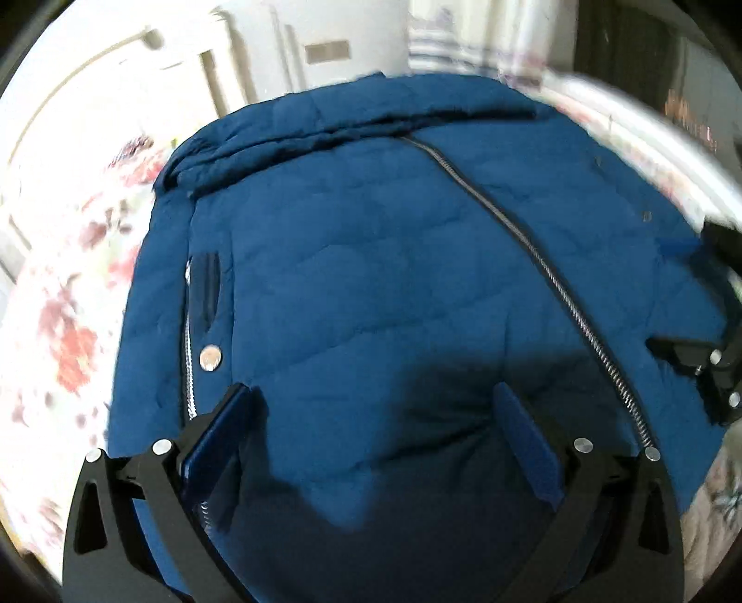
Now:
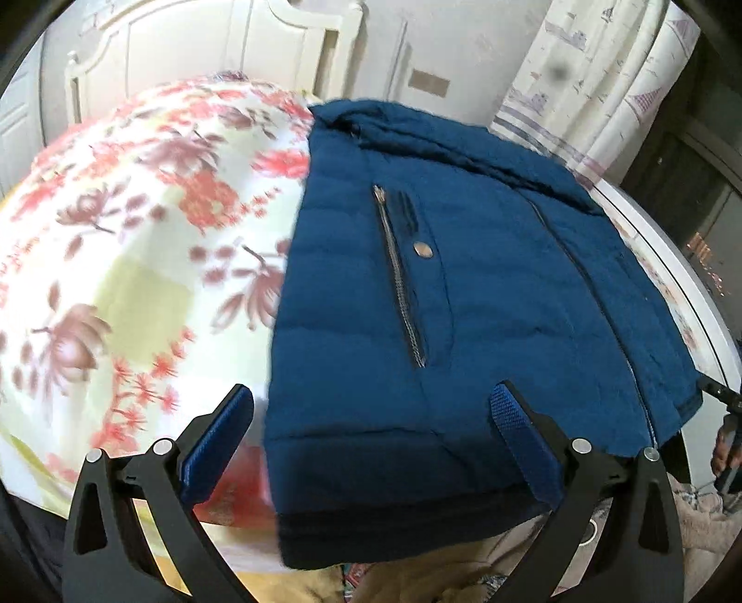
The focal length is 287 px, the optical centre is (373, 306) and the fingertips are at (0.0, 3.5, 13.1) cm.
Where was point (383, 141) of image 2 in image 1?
[205, 181]
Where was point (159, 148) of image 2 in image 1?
[38, 323]
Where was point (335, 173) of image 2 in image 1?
[149, 269]
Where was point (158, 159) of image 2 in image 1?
[39, 335]
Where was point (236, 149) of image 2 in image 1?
[92, 276]
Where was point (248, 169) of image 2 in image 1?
[103, 294]
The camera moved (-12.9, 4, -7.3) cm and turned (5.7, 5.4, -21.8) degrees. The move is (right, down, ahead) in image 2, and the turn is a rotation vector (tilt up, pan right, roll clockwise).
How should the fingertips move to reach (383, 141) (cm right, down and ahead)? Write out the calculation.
In image 1: (205, 181)
Lens distortion: too large to triangulate
Estimated depth ≈ 28.3 cm
Right of the camera ≈ 1.1 cm
Down from the camera ≈ -18.4 cm
From the fingertips = (right, down, depth) - fingertips = (1.1, -18.4, 28.3) - (0.0, 3.5, 13.1) = (1.1, -21.9, 15.2) cm
Between the fingers? no
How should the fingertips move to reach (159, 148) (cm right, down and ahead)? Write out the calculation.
In image 1: (38, 323)
Lens distortion: too large to triangulate
Estimated depth ≈ 17.0 cm
Right of the camera ≈ -18.8 cm
Down from the camera ≈ -13.9 cm
From the fingertips = (right, down, depth) - fingertips = (-18.8, -13.9, 17.0) - (0.0, 3.5, 13.1) = (-18.8, -17.4, 3.9) cm
Between the fingers? no
